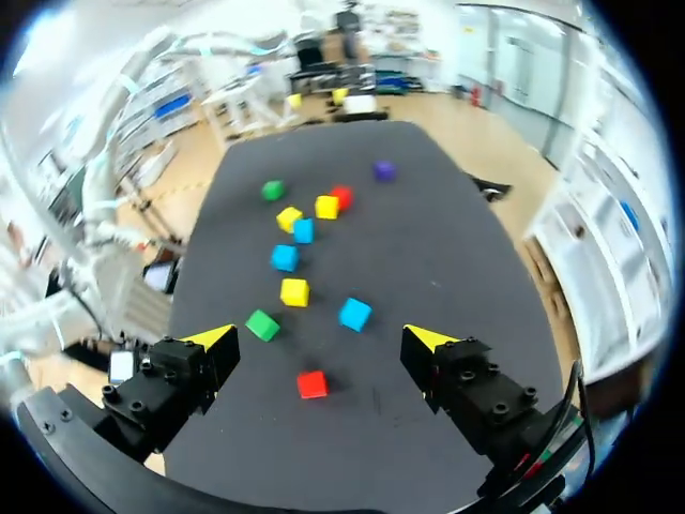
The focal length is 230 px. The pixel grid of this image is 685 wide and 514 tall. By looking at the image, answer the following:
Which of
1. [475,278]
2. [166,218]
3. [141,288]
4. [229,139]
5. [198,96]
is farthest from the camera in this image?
[198,96]

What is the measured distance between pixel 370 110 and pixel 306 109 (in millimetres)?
1158

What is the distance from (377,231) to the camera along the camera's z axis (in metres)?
0.398

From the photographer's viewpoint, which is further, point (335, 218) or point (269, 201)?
point (269, 201)

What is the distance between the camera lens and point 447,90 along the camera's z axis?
3.436 m

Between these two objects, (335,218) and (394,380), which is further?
(335,218)

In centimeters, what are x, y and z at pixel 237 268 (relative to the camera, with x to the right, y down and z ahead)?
(-16.1, 3.4, 37.8)

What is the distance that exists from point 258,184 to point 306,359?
1.359ft

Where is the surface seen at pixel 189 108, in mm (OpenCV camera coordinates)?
(-2717, -2770, 3204)

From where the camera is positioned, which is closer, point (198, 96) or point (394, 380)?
point (394, 380)

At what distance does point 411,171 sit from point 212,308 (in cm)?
51.3

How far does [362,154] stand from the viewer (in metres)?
0.558

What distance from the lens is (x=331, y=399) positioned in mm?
243

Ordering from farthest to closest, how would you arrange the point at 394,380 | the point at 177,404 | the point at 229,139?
1. the point at 229,139
2. the point at 394,380
3. the point at 177,404

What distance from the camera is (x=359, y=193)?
464mm

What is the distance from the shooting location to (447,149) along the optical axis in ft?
6.574

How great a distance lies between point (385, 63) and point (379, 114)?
247.1 cm

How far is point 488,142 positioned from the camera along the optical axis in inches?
83.45

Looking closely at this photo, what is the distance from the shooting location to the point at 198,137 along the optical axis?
2.893 m

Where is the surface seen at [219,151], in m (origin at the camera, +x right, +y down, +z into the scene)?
(-1.334, -1.207, 2.388)

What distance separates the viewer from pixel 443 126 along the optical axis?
235.4 cm

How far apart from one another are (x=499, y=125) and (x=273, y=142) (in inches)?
154.39

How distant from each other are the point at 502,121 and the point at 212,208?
4623mm
